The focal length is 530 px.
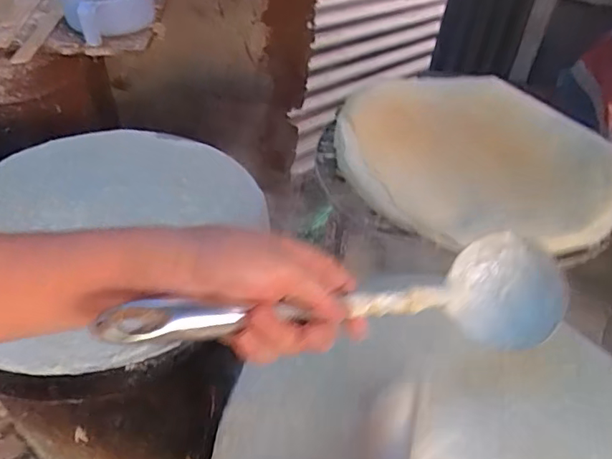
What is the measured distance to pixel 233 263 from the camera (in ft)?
0.934

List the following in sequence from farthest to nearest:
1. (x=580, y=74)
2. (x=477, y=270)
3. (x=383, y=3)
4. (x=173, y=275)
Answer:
(x=383, y=3), (x=580, y=74), (x=477, y=270), (x=173, y=275)

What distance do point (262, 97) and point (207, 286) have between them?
1.131m

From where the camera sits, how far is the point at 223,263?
28.4 centimetres

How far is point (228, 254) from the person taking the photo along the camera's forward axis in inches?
11.20

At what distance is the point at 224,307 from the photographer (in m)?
0.286

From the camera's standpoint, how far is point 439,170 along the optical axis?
26.51 inches

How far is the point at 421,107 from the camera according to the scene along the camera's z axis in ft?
2.282

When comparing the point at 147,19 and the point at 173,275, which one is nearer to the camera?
the point at 173,275

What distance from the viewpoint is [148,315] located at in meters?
0.266

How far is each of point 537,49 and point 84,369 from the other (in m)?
1.281

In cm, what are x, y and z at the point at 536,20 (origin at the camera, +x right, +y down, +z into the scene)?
(57.7, -52.4, 132.7)

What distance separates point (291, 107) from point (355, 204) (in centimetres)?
79.6

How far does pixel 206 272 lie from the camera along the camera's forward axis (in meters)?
0.283

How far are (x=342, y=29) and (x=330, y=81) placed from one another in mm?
179

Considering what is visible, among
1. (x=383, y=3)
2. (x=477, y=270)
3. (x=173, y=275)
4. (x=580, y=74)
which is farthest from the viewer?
(x=383, y=3)

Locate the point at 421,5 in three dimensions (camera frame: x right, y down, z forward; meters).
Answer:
(0.441, -0.859, 2.030)

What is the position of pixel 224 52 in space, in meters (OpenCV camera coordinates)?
(-0.196, -0.426, 1.277)

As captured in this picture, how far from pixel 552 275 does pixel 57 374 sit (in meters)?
0.437

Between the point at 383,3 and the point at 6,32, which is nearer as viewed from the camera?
the point at 6,32

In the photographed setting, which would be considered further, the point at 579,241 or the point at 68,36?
the point at 68,36

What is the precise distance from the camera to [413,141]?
67.7cm

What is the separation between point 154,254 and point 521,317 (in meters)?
0.307
